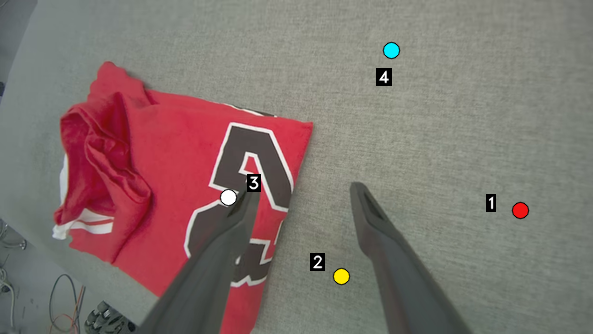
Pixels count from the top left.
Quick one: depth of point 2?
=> 14.1 cm
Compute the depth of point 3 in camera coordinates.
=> 14.5 cm
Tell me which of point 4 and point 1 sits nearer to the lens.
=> point 1
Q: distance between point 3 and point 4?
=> 14.0 cm
